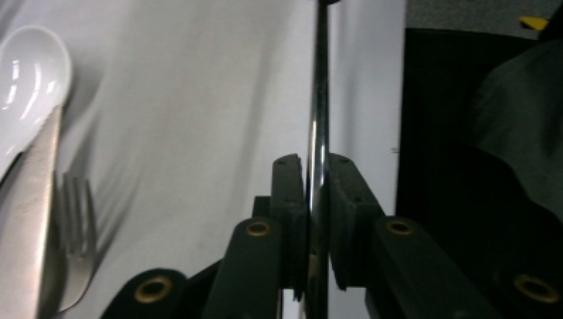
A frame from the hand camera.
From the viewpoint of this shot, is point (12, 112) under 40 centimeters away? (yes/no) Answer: yes
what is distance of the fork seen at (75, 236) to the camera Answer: I'd say 14.8 centimeters.
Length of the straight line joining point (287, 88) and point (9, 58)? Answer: They're about 14.7 centimeters apart.
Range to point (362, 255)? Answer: The camera is 7.6 centimeters from point (362, 255).
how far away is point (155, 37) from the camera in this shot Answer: 18.6 centimeters, roughly.
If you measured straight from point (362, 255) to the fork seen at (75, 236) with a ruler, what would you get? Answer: About 14.0 centimeters.
